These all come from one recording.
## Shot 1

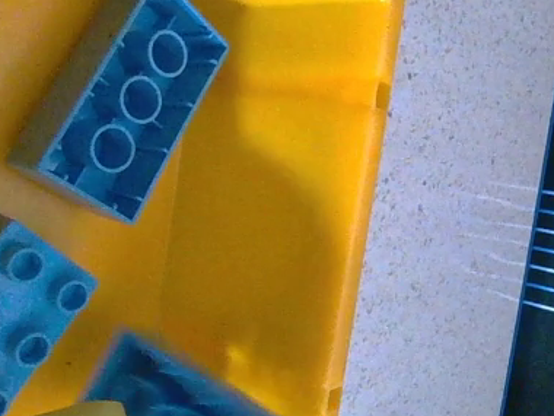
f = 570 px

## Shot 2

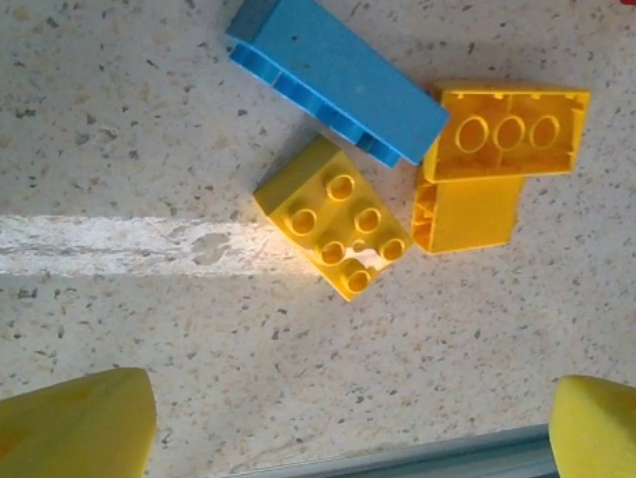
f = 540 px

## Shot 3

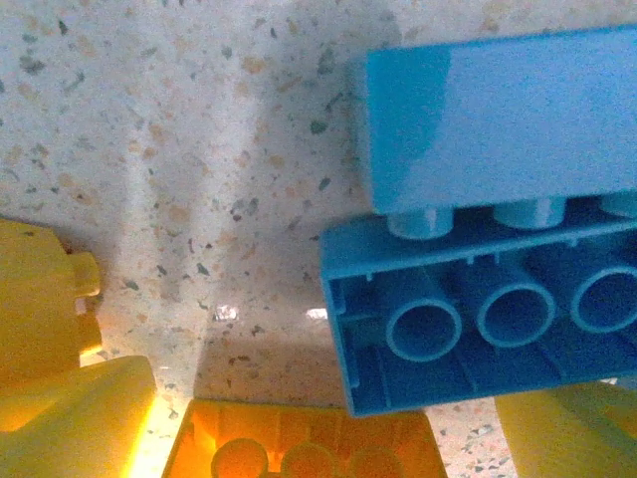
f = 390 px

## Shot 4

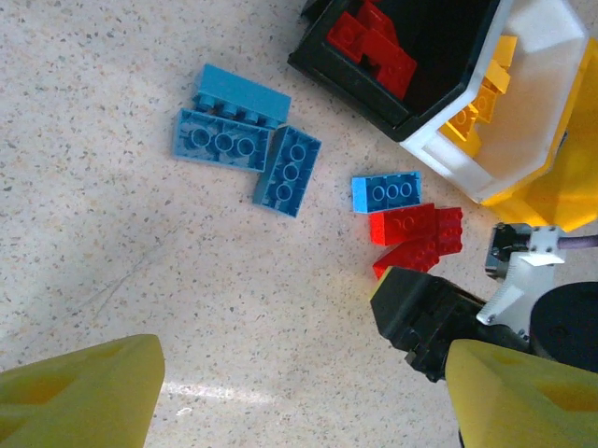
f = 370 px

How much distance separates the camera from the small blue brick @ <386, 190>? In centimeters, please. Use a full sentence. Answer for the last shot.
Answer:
By my estimate, the small blue brick @ <386, 190> is 32.1 cm from the camera.
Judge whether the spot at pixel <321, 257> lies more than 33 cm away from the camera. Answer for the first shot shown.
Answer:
no
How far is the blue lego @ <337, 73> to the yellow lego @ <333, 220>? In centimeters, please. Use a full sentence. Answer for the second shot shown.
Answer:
The yellow lego @ <333, 220> lies at a distance from the blue lego @ <337, 73> of about 5.1 cm.
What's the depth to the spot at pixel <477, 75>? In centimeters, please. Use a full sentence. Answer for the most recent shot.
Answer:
From where the picture was taken, the spot at pixel <477, 75> is about 27.8 cm away.
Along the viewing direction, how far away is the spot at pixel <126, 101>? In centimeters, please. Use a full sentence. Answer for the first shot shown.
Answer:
The distance between the camera and the spot at pixel <126, 101> comes out to 16.8 cm.
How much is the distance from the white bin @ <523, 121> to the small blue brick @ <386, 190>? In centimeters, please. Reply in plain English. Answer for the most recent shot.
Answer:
Straight-line distance, the white bin @ <523, 121> to the small blue brick @ <386, 190>: 16.7 cm.
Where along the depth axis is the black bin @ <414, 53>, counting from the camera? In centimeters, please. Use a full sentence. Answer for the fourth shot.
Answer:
The distance from the camera to the black bin @ <414, 53> is 32.9 cm.
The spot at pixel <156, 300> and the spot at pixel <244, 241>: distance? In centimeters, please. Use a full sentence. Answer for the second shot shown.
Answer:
Taking depth into account, the spot at pixel <156, 300> and the spot at pixel <244, 241> are 3.6 cm apart.
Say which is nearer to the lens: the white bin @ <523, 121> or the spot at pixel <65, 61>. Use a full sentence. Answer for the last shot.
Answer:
In the comparison between the white bin @ <523, 121> and the spot at pixel <65, 61>, the closer to the camera is the spot at pixel <65, 61>.
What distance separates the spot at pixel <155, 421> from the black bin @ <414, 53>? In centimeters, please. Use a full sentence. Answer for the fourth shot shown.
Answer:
The segment joining the spot at pixel <155, 421> and the black bin @ <414, 53> has a length of 37.5 cm.
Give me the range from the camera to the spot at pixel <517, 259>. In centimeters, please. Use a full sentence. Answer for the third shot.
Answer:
The camera sees the spot at pixel <517, 259> at a depth of 7.3 cm.
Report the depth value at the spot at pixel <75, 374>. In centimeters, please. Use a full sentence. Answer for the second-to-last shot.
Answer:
Measured from the camera, the spot at pixel <75, 374> is 7.9 cm away.
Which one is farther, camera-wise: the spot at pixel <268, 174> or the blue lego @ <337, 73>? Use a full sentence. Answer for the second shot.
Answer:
Of the spot at pixel <268, 174> and the blue lego @ <337, 73>, the camera is farther from the spot at pixel <268, 174>.
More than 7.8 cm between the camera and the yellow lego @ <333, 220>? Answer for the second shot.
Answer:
yes
